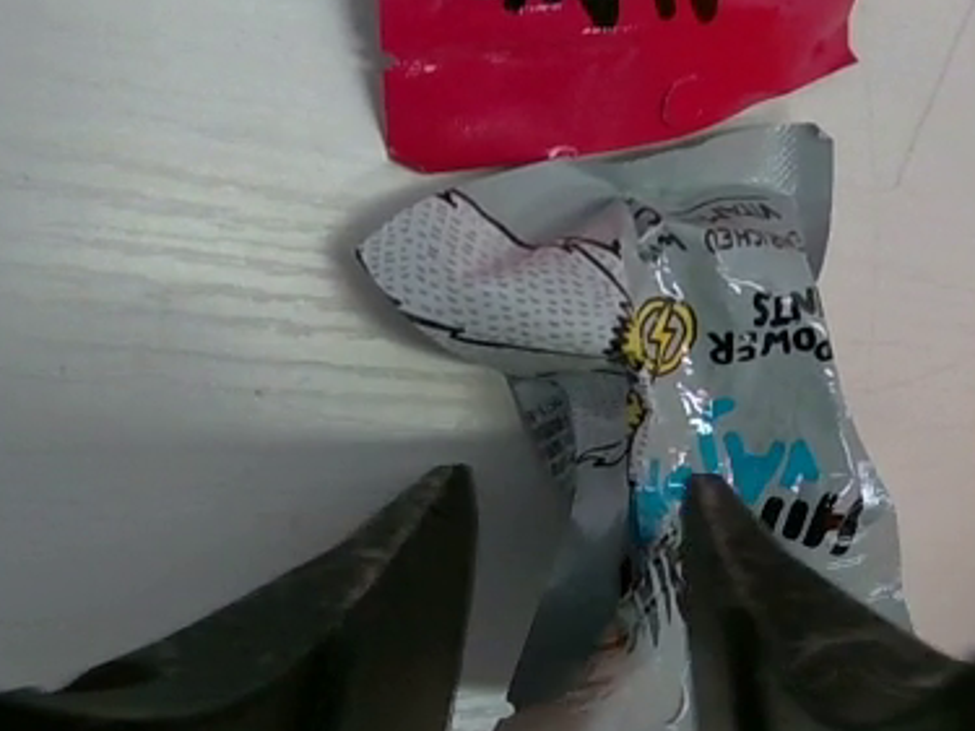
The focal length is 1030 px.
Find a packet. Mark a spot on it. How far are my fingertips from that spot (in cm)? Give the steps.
Where the fingertips would meet: pixel (572, 494), depth: about 14.9 cm
Packet: pixel (638, 292), depth: about 13.6 cm
Ahead = object depth - fingertip depth = 13.6 - 14.9 = -1.3 cm
Right of the fingertips: about 0.9 cm
Down from the fingertips: about -2.8 cm
Distance = sqrt(ahead^2 + right^2 + down^2) = sqrt((-1.3)^2 + 0.9^2 + (-2.8)^2) = 3.2 cm
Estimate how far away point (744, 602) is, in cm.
9.2
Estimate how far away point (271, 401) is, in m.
0.135
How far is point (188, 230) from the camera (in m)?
0.127
